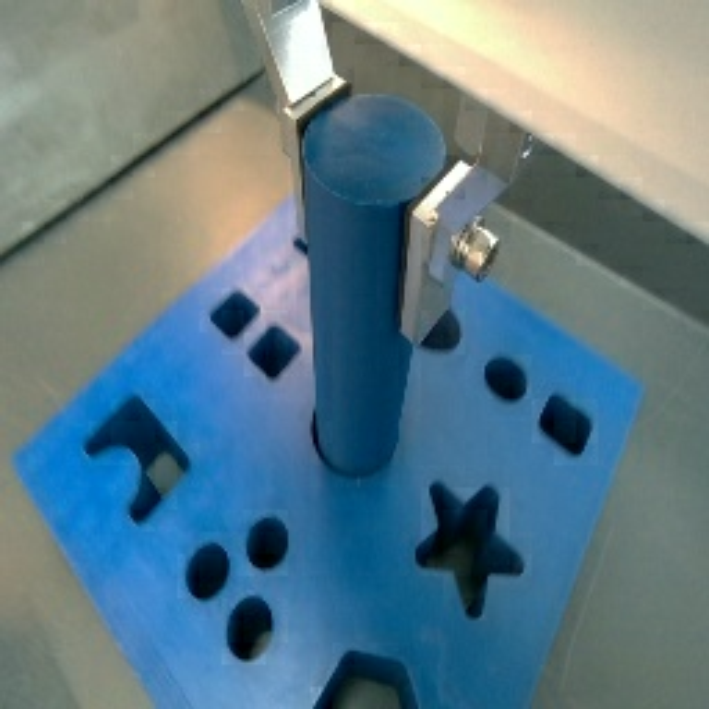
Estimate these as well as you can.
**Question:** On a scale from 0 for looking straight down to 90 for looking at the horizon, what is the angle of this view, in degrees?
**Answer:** approx. 37 degrees

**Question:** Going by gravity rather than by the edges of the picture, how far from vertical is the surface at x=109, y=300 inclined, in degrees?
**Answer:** approx. 90 degrees

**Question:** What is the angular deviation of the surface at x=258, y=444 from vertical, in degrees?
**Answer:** approx. 90 degrees

